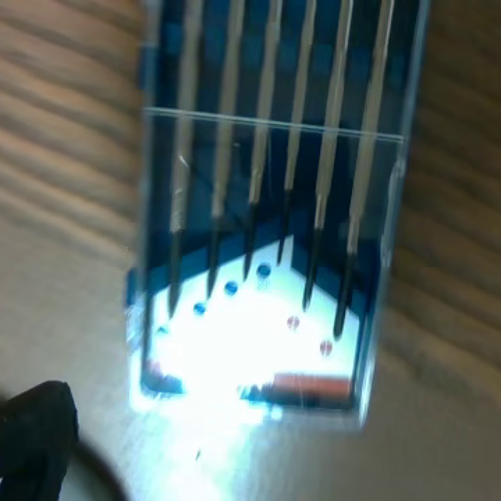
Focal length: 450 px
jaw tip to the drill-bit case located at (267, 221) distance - 56 millimeters
